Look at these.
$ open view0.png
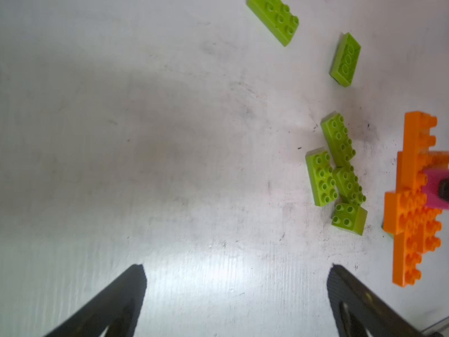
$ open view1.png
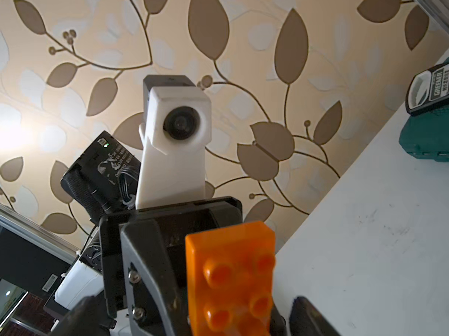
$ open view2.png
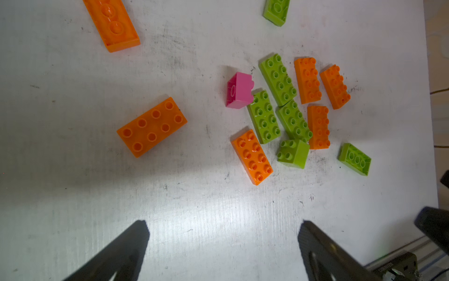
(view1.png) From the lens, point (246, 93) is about 25.9 inches away.
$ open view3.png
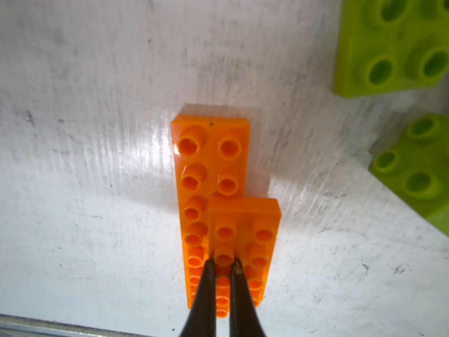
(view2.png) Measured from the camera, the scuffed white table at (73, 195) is 5.8 inches away.
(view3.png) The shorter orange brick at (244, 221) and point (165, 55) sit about 2.8 inches from each other.
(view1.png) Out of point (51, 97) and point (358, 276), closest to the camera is point (358, 276).
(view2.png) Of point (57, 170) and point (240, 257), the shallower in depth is point (57, 170).
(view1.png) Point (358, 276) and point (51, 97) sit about 30.4 inches from each other.
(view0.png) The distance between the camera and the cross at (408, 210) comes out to 6.0 inches.
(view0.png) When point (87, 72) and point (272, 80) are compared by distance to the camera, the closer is point (87, 72).
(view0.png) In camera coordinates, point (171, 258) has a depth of 6.9 inches.
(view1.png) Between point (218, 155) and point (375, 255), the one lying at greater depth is point (218, 155).
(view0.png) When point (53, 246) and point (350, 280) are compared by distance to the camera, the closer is point (350, 280).
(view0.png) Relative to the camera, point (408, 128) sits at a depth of 6.2 inches.
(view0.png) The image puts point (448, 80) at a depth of 15.5 inches.
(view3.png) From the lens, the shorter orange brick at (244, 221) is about 3.3 inches away.
